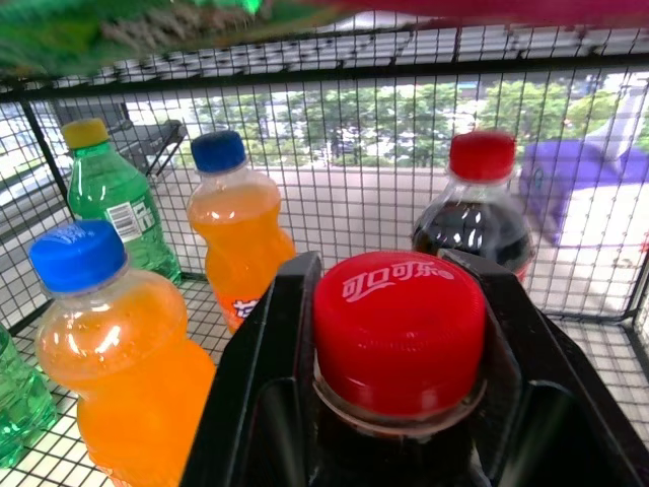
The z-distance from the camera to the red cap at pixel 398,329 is 2.6 inches.
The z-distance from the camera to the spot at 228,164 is 9.2 inches.
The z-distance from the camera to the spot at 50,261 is 5.4 inches.
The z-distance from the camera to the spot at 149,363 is 6.3 inches.
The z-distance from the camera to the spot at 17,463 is 10.0 inches.
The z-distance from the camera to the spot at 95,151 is 11.7 inches.
